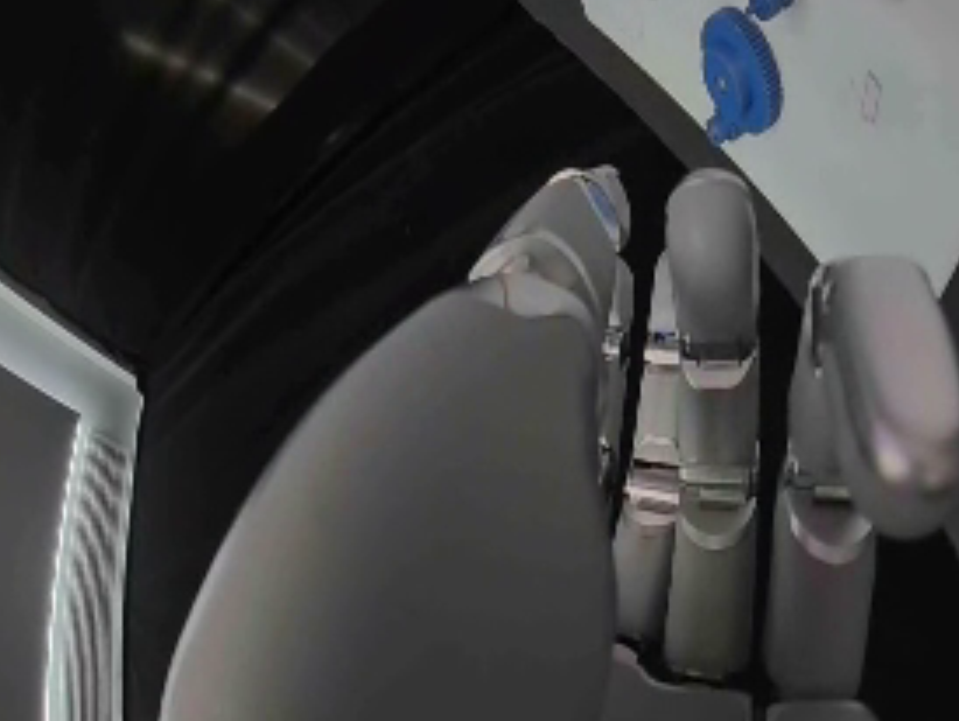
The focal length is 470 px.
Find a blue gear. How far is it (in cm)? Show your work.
Location: (743, 82)
Edge pixels: (736, 11), (747, 129)
Size in the image = √((747 - 736)² + (129 - 11)²) = 119 px
True size ≈ 5.1 cm
Distance = focal length · true size / size in the image = 470 · 5.1 / 119 = 20.1 cm
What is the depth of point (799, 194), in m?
0.233
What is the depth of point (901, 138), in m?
0.139
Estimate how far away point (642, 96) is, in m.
0.406
